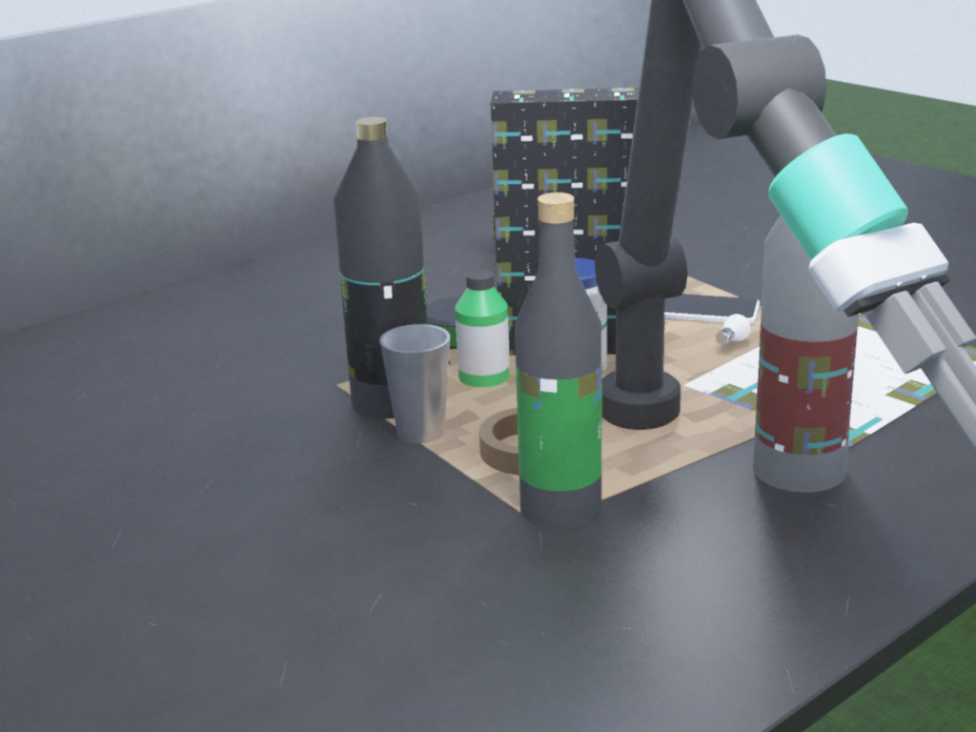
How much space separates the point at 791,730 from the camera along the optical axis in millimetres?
1013

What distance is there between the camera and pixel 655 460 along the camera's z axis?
1.35 m

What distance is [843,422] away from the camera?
1.27 meters

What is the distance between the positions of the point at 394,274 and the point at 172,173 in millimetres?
544

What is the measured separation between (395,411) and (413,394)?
1.48 inches

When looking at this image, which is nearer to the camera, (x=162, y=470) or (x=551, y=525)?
(x=551, y=525)

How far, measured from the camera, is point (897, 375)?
150.8cm

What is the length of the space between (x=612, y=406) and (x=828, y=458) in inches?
9.30

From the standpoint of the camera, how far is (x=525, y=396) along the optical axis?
3.950 feet

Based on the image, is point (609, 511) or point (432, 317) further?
point (432, 317)

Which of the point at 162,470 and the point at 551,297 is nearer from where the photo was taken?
the point at 551,297

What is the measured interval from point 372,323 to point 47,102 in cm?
55.6

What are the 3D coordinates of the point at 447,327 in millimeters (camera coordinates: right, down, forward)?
(-47, -45, 1601)

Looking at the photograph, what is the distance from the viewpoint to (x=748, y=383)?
4.929 ft

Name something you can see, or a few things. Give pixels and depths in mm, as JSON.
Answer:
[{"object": "phone", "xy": [710, 308], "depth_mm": 1679}, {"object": "cup", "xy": [417, 379], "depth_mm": 1366}]

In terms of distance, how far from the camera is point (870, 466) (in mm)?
1330

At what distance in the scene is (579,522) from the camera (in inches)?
48.99

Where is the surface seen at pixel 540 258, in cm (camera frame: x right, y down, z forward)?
(4.5, -9.1, 116.7)
